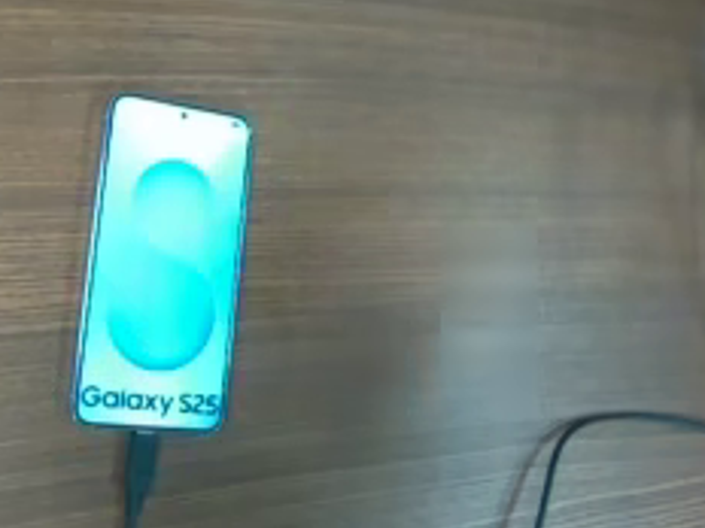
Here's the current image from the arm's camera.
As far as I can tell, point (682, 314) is 62 cm from the camera.
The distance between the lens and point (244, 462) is 46 cm.
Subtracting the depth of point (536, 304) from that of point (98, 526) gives -13 cm.
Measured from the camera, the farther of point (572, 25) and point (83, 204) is point (572, 25).
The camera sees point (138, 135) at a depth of 43 cm.
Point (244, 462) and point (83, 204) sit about 14 cm from each other.
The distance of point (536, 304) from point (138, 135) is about 25 cm.
